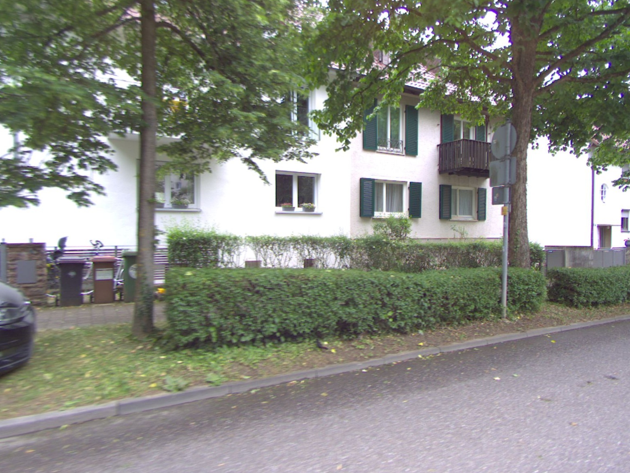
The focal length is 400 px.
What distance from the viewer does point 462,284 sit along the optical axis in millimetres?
6484

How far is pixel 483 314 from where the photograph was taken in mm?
6943

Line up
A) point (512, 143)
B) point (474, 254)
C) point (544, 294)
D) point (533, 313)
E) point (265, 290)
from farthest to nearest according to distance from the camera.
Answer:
point (474, 254), point (544, 294), point (512, 143), point (533, 313), point (265, 290)

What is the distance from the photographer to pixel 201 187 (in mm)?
11370

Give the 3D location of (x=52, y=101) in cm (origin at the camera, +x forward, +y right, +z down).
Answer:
(349, -234, -115)

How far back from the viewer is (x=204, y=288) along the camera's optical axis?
4373 millimetres

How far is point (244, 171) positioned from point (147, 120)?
7.31m

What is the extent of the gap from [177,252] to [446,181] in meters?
12.1

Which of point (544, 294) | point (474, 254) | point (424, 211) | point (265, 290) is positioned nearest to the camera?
point (265, 290)

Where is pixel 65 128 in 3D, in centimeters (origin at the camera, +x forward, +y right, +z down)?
(470, -299, -124)

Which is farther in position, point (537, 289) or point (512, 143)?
point (512, 143)

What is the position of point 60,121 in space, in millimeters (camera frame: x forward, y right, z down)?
(4328, -2808, -1219)

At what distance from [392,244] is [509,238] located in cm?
369

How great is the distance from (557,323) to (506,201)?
2270mm

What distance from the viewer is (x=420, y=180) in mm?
16123

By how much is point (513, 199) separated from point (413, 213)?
7.39 meters

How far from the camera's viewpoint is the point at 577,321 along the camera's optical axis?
7470mm

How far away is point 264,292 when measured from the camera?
480cm

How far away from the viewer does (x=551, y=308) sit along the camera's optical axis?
311 inches

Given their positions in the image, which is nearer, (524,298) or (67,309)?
(67,309)

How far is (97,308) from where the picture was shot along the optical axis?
7.00 meters

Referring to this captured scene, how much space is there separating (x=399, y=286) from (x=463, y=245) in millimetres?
7880

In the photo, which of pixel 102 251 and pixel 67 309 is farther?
pixel 102 251
